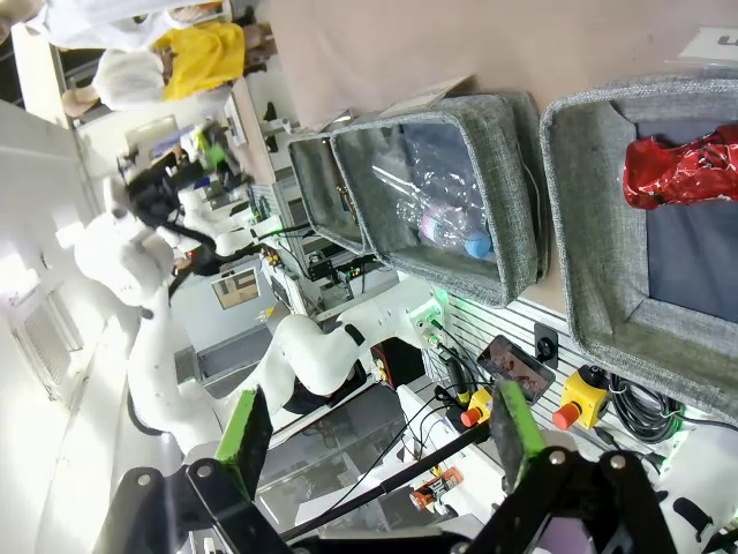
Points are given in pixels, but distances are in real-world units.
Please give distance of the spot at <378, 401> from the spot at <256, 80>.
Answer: ~3.60 meters.
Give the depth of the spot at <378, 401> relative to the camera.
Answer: ~4.62 meters.
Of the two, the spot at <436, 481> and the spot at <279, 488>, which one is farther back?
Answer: The spot at <279, 488>.
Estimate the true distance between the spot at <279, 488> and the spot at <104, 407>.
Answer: ~2.18 meters.
